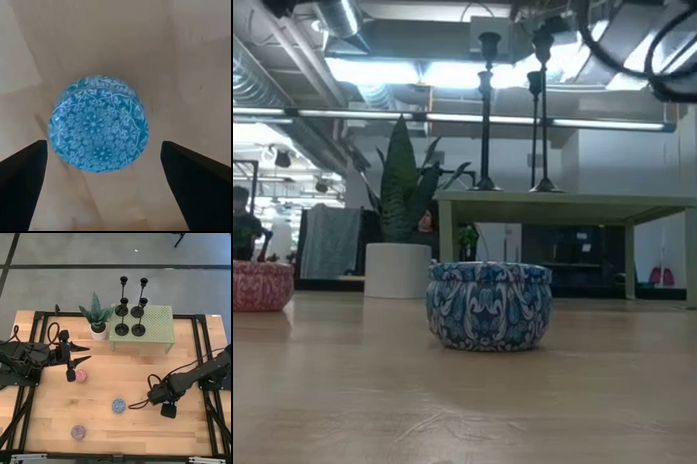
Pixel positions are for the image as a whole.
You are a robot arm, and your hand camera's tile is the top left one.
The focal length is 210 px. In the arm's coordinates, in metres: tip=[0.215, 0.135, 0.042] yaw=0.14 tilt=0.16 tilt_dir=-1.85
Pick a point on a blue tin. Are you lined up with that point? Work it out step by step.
Blue tin: pixel (99, 123)
Where the gripper would land: (107, 138)
Error right in the picture ~ -0.005 m
Error up in the picture ~ 0.009 m
Picture right, in the arm's axes = (cos(yaw), sin(yaw)) = (cos(0.14), sin(0.14)) = (0.990, 0.140)
Picture up, in the arm's axes = (-sin(yaw), cos(yaw)) = (-0.140, 0.990)
Move = error right * picture right + error up * picture up = -0.005 * (0.990, 0.140) + 0.009 * (-0.140, 0.990) = (-0.006, 0.008) m
New position = tip + move = (0.215, 0.135) + (-0.006, 0.008) = (0.209, 0.143) m
Distance to move = sqrt((-0.006)**2 + 0.008**2) = 0.010 m
Lined up (within 0.02 m)? 0.010 < 0.02, so yes
